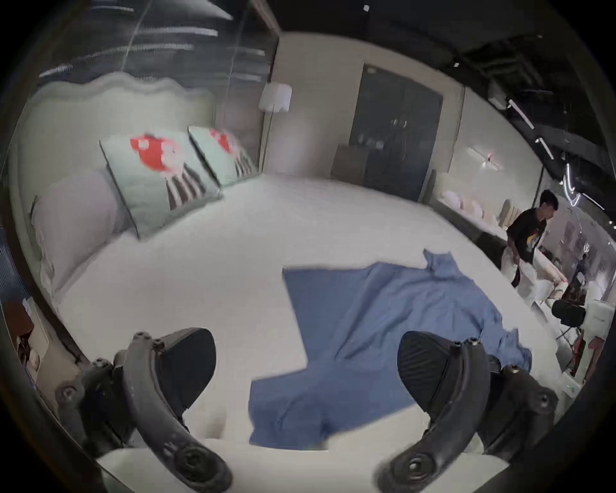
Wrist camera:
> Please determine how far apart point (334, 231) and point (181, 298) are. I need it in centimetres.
47.8 cm.
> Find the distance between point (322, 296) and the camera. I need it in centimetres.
34.7 cm.
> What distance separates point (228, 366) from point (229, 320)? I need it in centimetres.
8.0 cm.
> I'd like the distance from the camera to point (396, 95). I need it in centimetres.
197.8 cm.
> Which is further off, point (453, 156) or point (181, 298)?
Point (453, 156).
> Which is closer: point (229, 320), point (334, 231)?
Point (229, 320).
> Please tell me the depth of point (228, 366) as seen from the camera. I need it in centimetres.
20.2 cm.
